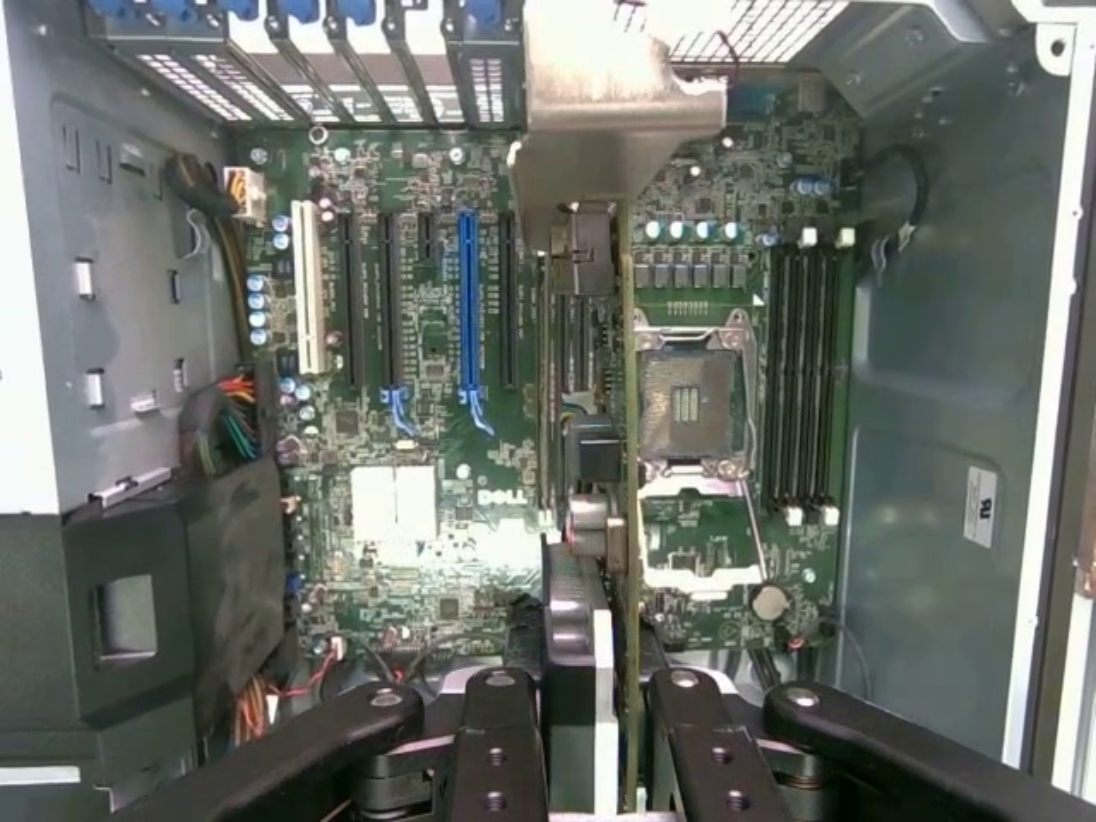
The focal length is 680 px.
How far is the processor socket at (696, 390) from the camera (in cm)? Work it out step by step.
True size: about 8.8 cm
Opposite edges: (695, 328), (698, 492)
Size in the image = sqrt((698 - 695)^2 + (492 - 328)^2) = 164 px
Depth = focal length * true size / size in the image = 680 * 8.8 / 164 = 36.5 cm
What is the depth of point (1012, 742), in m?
0.24
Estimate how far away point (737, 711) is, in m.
0.10
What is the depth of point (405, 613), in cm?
37.6
